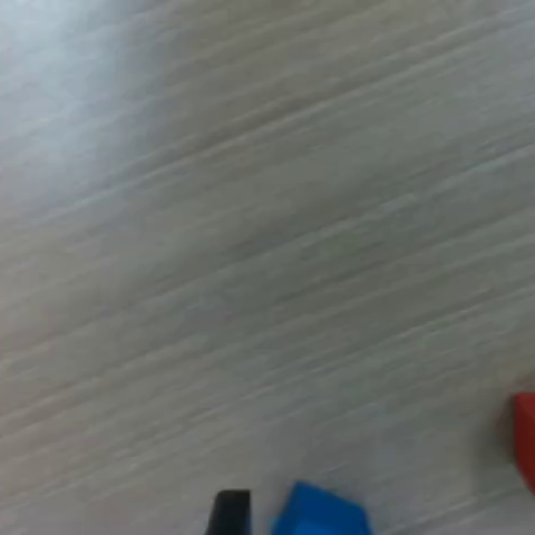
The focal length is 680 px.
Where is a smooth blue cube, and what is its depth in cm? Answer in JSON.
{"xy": [314, 512], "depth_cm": 21.2}
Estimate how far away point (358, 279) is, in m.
0.220
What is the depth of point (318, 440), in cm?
22.8
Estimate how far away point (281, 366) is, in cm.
22.4
